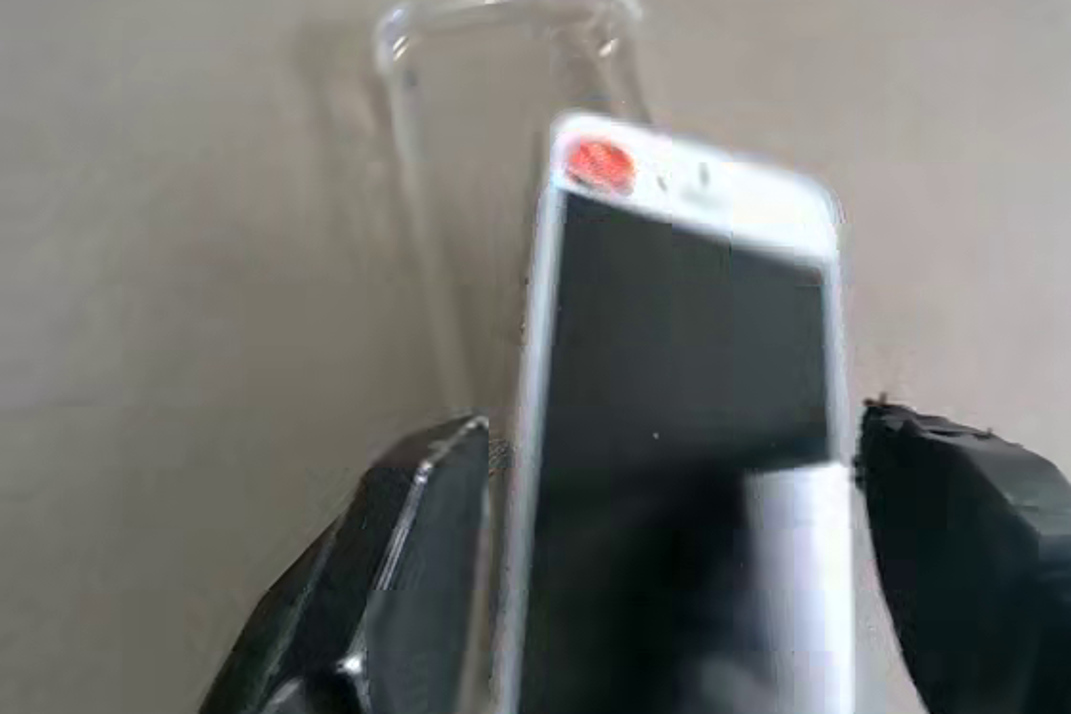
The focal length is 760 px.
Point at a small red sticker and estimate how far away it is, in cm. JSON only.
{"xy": [600, 165], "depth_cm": 12.5}
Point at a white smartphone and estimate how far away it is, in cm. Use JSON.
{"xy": [676, 634], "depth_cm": 9.6}
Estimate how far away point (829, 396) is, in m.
0.120
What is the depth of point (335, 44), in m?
0.169
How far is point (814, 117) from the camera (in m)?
0.174
